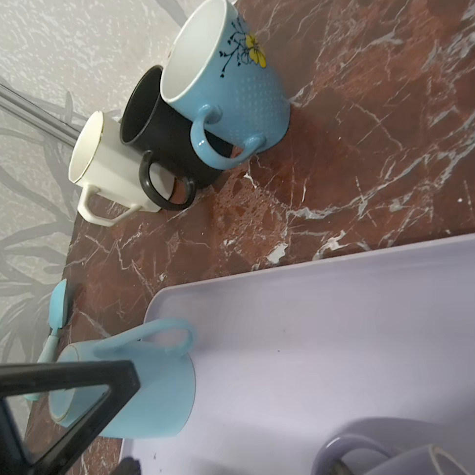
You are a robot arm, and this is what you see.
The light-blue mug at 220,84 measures 8.1 centimetres across.
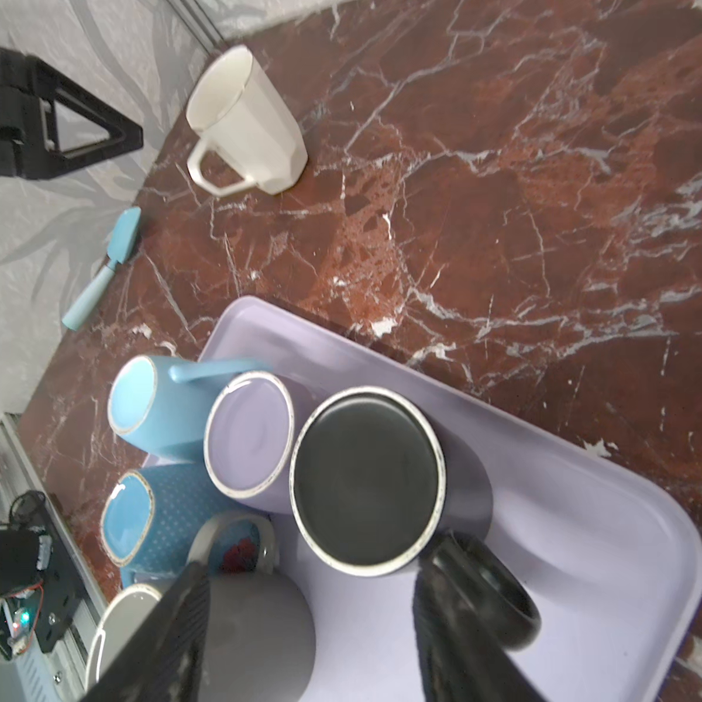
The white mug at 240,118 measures 10.8 centimetres across.
